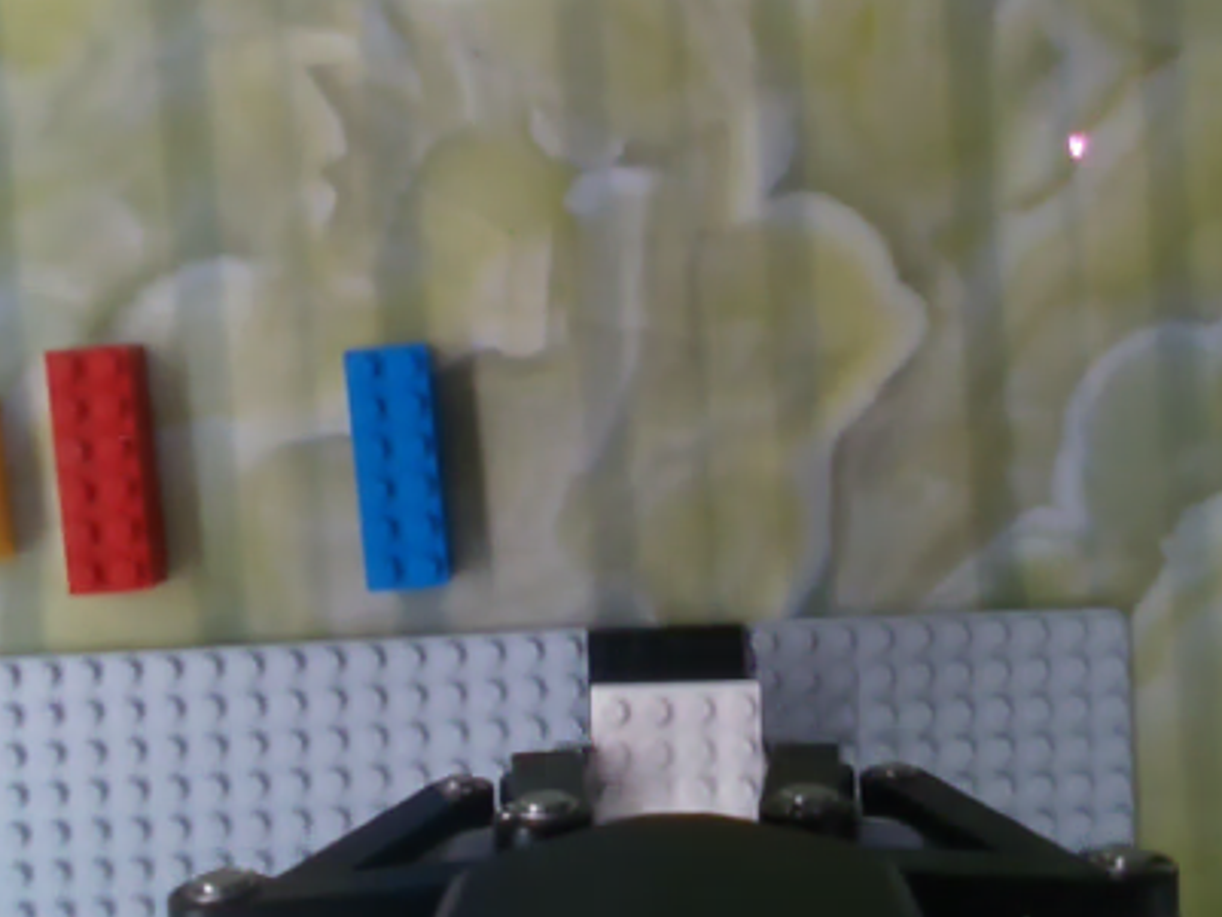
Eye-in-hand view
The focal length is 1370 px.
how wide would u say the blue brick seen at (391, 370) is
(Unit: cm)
Around 1.6 centimeters, I'd say.

